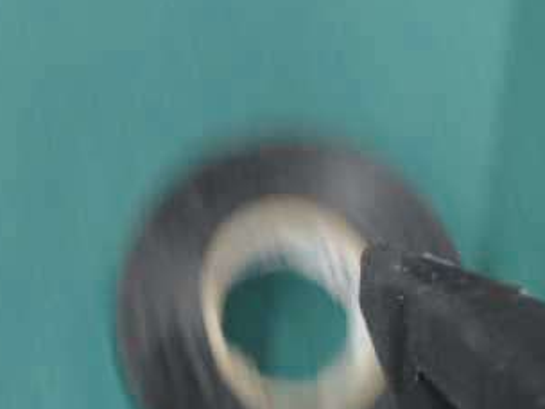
how about the spot at pixel (418, 399), is it farther than 11 centimetres from the camera
Yes or no?
Yes.
Which is the closer of the two, the black tape roll near (174, 332) or the spot at pixel (519, 187)?
black tape roll near (174, 332)
How far back from the lens is the spot at pixel (61, 391) (centimeters)?
22.9
How far apart are the black tape roll near (174, 332) and the spot at pixel (61, 391) in real space, point to point (centimeters)?
2.9
Need depth of the spot at pixel (18, 113) from the camera. Give it in centimeters.
24.5
Which is nearer to the camera, would you say: the spot at pixel (502, 357) or the spot at pixel (497, 155)?
spot at pixel (502, 357)
What's the range from the camera to the spot at pixel (495, 130) (centimeters)?
26.7
Between the spot at pixel (18, 113) and the spot at pixel (519, 187), how far is it (centimeters)?
11.1
